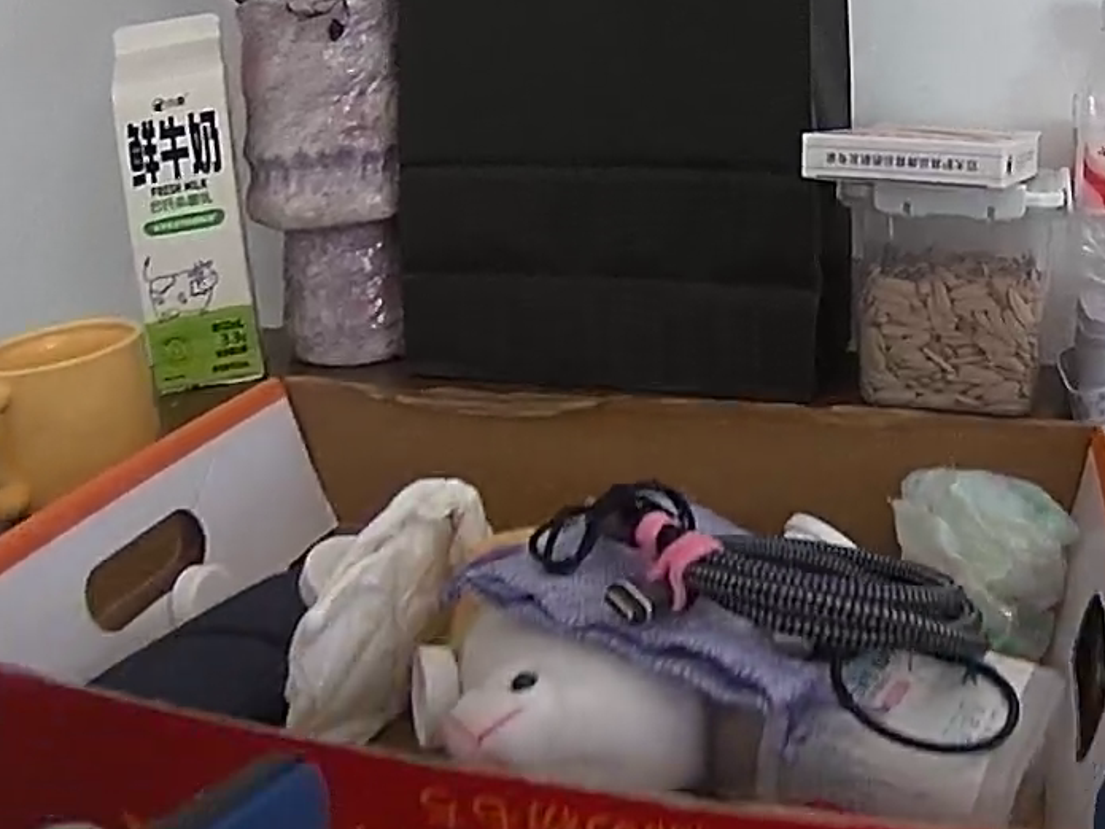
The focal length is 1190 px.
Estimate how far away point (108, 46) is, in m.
0.803
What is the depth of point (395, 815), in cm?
22.8
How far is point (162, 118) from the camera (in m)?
0.626
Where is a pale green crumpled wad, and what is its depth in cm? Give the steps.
Pixel: (983, 533)
Edge pixels: (919, 468), (1058, 607)
Size in the image = sqrt((1058 - 919)^2 + (607 - 468)^2) = 197 px
Physical size: about 6.2 cm
Depth = focal length * physical size / size in the image = 1190 * 6.2 / 197 = 37.5 cm
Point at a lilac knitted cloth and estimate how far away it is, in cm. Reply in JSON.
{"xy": [654, 640], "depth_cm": 26.4}
